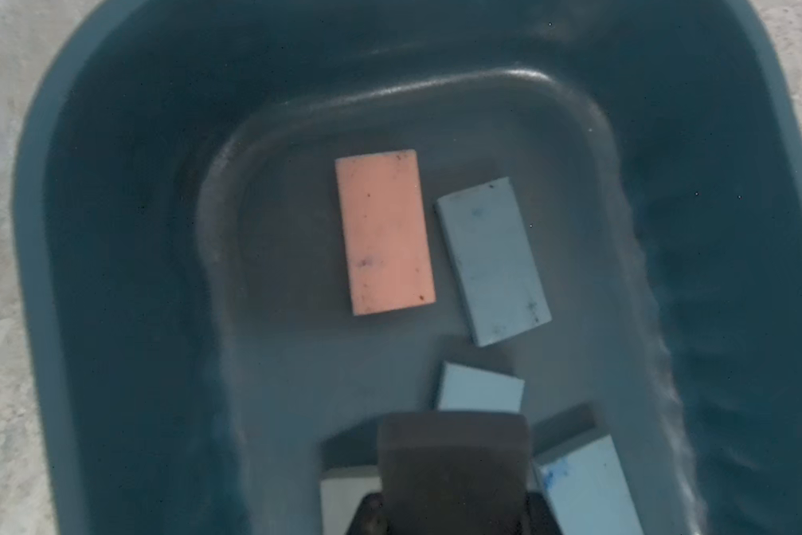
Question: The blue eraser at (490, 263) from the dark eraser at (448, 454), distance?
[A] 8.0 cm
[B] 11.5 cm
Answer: A

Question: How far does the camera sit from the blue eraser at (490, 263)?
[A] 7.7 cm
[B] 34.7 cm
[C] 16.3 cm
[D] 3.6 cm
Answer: C

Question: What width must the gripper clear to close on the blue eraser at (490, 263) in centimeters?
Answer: 2.5 cm.

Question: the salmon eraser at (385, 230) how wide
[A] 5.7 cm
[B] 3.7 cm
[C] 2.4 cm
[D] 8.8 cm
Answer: C

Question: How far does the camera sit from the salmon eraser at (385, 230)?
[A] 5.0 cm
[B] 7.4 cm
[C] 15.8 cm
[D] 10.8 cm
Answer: C

